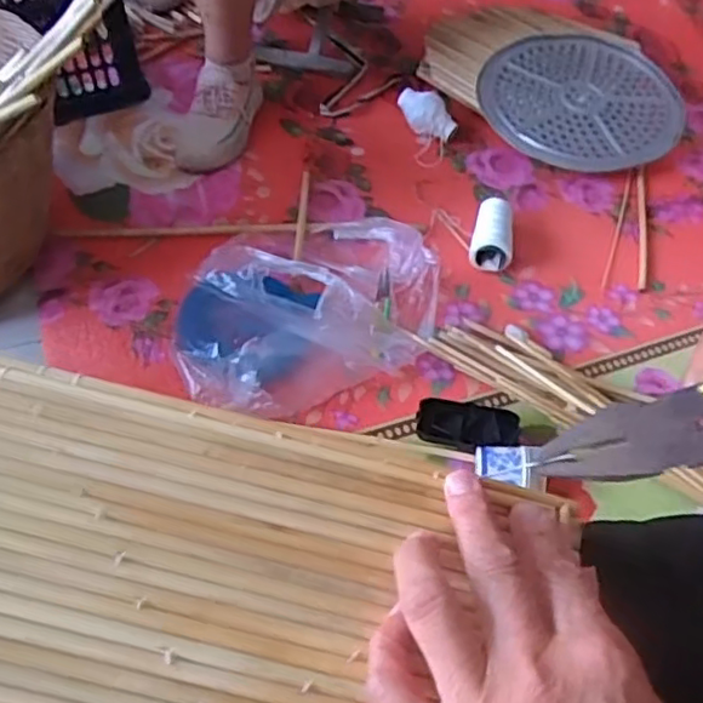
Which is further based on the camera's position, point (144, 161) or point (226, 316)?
point (144, 161)

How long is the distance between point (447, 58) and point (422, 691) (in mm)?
1116

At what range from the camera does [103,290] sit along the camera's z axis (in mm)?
880

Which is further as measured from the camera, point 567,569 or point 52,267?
point 52,267

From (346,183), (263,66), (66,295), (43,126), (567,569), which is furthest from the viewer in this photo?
(263,66)

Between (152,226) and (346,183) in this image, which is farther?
(346,183)

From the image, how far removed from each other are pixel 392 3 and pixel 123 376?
3.189 ft

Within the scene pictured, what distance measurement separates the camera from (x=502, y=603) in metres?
0.253

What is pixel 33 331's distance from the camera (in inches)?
33.73

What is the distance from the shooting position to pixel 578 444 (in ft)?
0.945

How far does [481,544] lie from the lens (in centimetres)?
27.4

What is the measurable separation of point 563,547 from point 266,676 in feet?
0.422

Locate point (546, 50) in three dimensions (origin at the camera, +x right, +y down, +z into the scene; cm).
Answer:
(32.4, -50.1, 119.9)

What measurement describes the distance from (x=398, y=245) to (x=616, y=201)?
0.359 metres

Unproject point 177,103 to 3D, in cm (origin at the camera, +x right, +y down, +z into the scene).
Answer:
(-27.1, -38.6, 112.3)

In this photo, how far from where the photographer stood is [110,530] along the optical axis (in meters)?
0.286

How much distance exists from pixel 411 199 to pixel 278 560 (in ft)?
2.616

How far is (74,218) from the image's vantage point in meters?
0.945

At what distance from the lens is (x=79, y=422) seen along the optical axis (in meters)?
0.312

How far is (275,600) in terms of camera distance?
0.282 m

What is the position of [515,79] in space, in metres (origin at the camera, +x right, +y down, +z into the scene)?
(0.263, -0.436, 1.154)

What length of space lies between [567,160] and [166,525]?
94.1 centimetres

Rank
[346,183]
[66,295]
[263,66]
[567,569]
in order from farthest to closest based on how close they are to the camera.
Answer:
[263,66] > [346,183] > [66,295] > [567,569]
